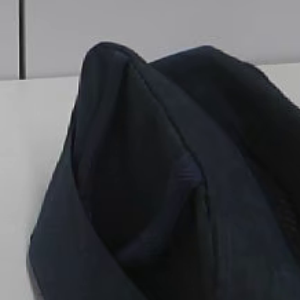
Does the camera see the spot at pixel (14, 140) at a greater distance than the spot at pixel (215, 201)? Yes
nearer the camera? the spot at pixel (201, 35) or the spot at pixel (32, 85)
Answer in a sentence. Between the spot at pixel (201, 35) and the spot at pixel (32, 85), the lens is nearest to the spot at pixel (32, 85).
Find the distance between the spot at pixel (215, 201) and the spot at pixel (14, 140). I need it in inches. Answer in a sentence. Taking depth into account, the spot at pixel (215, 201) and the spot at pixel (14, 140) are 11.9 in apart.
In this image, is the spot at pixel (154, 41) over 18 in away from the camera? Yes
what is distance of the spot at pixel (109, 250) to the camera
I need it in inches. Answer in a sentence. The estimated depth of the spot at pixel (109, 250) from the camera is 13.8 in.
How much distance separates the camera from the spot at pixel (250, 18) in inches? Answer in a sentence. Looking through the camera, the spot at pixel (250, 18) is about 27.8 in away.
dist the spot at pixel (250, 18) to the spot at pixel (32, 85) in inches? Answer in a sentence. The distance separating the spot at pixel (250, 18) and the spot at pixel (32, 85) is roughly 9.4 in.
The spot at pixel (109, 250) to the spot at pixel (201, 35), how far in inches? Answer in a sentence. The spot at pixel (109, 250) and the spot at pixel (201, 35) are 15.6 in apart.
